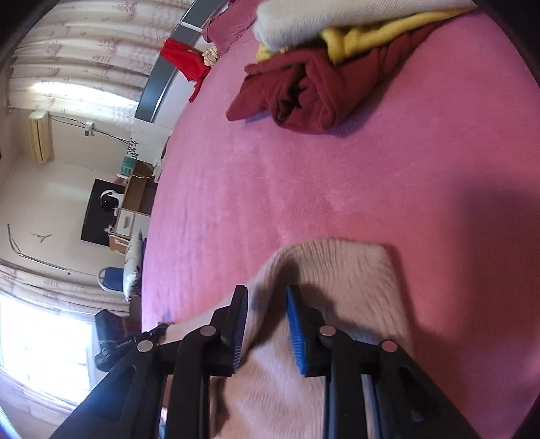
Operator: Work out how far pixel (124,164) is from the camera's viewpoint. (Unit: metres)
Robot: About 1.801 metres.
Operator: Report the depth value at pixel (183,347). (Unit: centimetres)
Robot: About 6.4 centimetres.
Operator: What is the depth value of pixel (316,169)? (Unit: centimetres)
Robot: About 12.9 centimetres.
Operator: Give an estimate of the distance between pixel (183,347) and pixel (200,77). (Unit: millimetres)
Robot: About 1479 millimetres.
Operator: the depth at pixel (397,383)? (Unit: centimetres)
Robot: About 4.4 centimetres.
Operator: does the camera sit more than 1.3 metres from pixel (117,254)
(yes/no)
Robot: Yes.
